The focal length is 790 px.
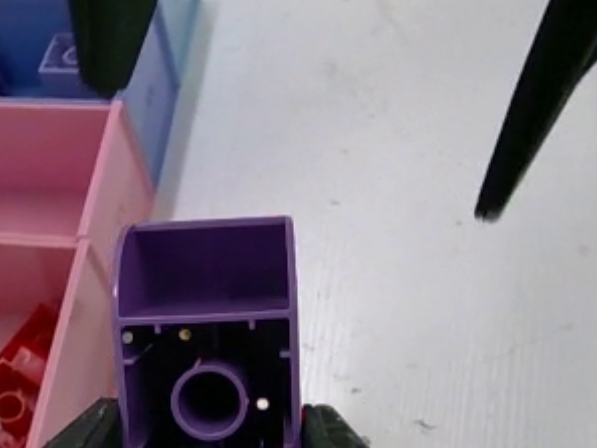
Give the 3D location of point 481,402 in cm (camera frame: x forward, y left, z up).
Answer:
(35.0, -8.2, -8.0)

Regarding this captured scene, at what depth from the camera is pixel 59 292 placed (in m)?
0.36

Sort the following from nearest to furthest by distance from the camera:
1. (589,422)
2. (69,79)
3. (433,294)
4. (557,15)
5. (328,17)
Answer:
(557,15)
(589,422)
(433,294)
(69,79)
(328,17)

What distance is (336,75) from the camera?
0.46 m

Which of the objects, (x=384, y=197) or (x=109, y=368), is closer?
(x=109, y=368)

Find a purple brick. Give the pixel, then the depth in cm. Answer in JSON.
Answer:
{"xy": [208, 380], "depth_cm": 13.9}

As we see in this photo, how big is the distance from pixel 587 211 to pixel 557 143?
0.04 metres

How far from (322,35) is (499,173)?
1.164ft

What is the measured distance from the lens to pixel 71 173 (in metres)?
0.41

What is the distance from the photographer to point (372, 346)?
0.37 metres

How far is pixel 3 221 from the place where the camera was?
41.6 cm

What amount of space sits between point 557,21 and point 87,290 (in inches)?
9.45

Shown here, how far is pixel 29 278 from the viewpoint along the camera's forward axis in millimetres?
348

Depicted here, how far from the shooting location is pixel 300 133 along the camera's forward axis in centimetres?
44.1

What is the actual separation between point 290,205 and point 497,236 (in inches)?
4.12

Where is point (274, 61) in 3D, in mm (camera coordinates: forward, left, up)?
(472, 15, 93)

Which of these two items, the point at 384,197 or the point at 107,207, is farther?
the point at 384,197

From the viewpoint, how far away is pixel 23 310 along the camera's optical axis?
0.38 m
